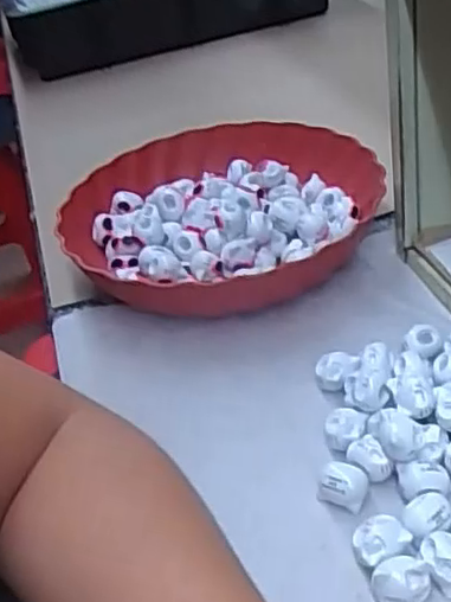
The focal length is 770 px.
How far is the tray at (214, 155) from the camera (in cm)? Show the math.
Endpoints: (60, 244), (385, 183)
Real size ≈ 25.6 cm
Size in the image = √((385 − 60)² + (244 − 183)²) = 331 px
Depth = focal length × real size / size in the image = 770 × 25.6 / 331 = 59.6 cm
